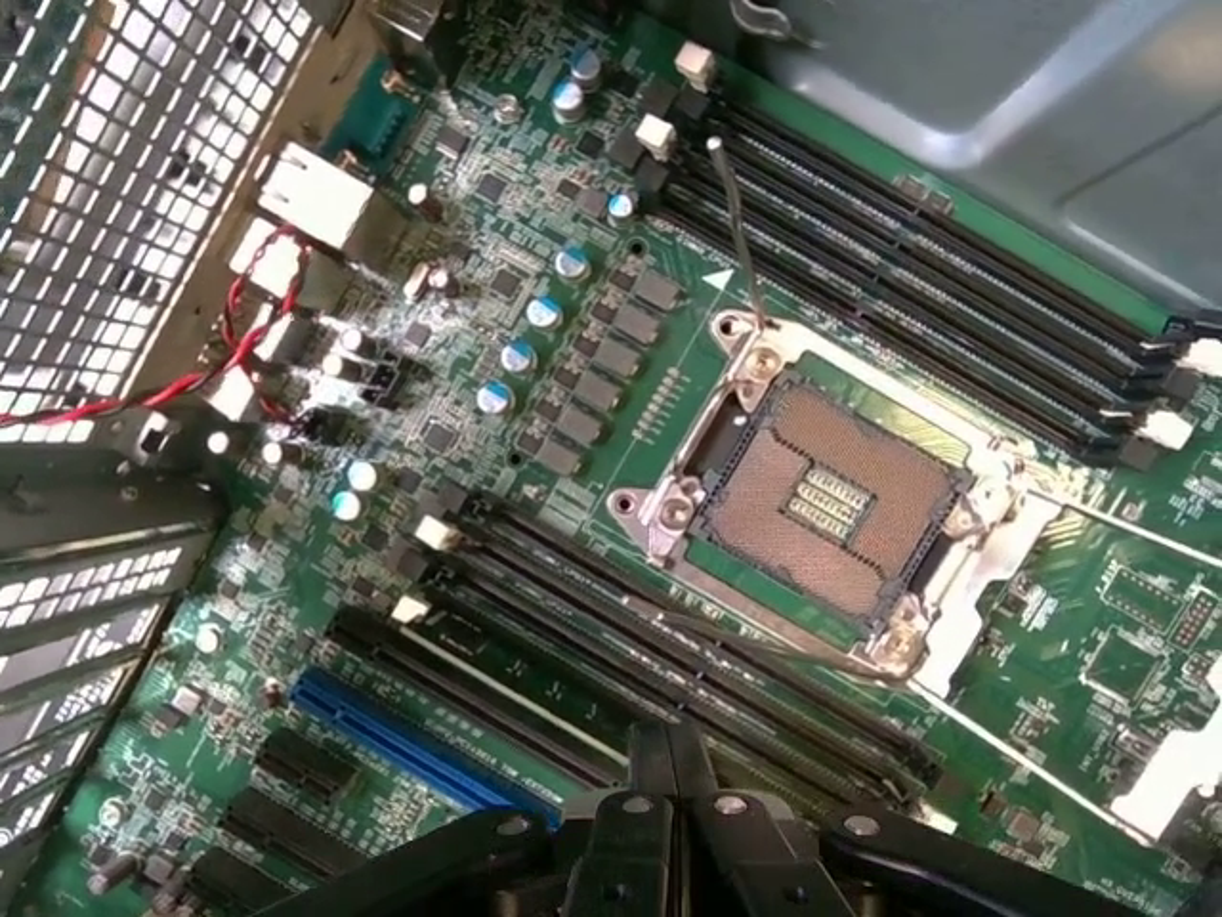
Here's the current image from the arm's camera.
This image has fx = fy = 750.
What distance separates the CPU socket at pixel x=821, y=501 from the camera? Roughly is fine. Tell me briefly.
205 mm.
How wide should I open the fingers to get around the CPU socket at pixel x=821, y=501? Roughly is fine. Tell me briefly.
Roughly 87 mm.
